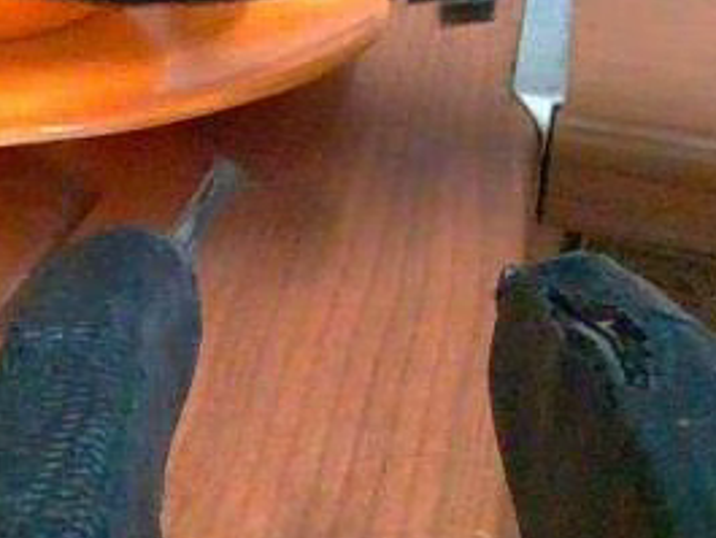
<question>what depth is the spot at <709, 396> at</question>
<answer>7.6 centimetres</answer>
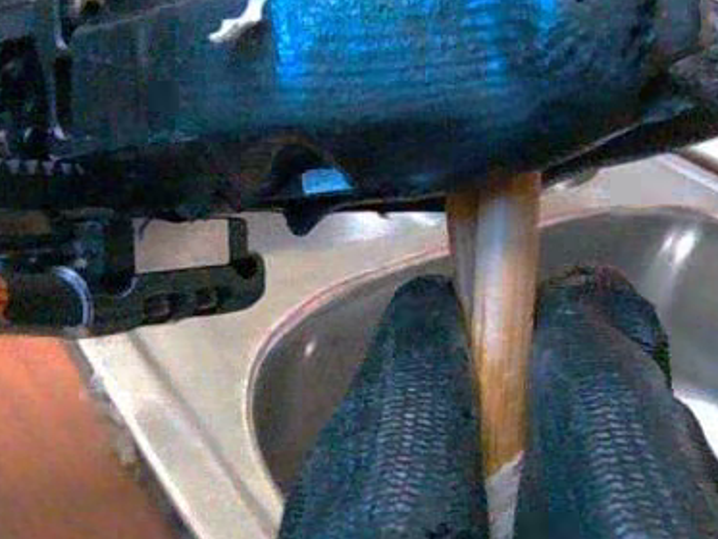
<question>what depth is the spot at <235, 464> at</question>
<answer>27.8 centimetres</answer>
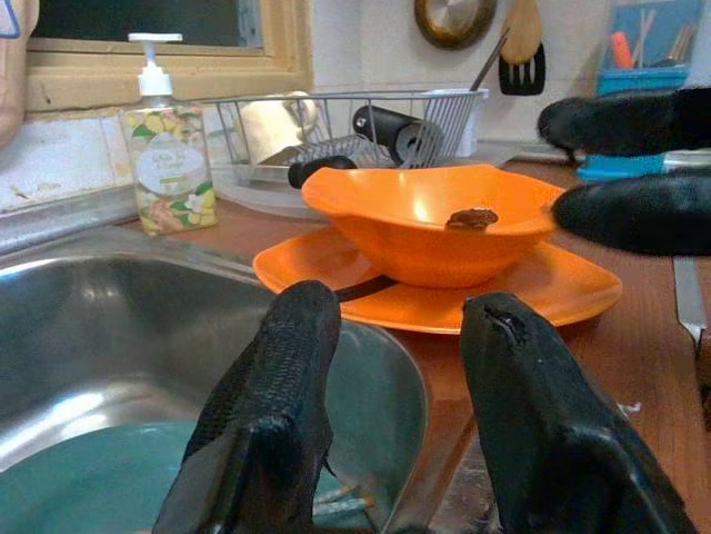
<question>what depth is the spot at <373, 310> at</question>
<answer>25.7 centimetres</answer>
